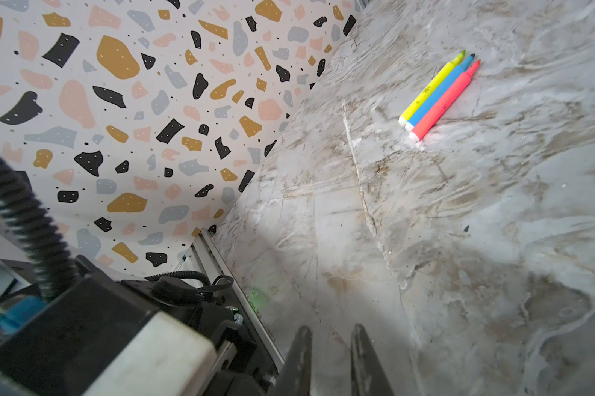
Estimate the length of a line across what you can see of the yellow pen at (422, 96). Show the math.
Real size ~ 12.5 cm
Opposite edges: (399, 123), (464, 50)
Size in pixels = sqrt((464 - 399)**2 + (123 - 50)**2) = 98 px
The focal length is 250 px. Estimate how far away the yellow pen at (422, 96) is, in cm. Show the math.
Depth = focal length * real size / size in pixels = 250 * 12.5 / 98 = 31.9 cm
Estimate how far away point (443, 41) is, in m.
0.389
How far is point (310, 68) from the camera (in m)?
0.676
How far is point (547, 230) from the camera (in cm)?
19.5
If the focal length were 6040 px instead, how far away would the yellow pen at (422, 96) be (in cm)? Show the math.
Depth = focal length * real size / size in pixels = 6040 * 12.5 / 98 = 770.4 cm
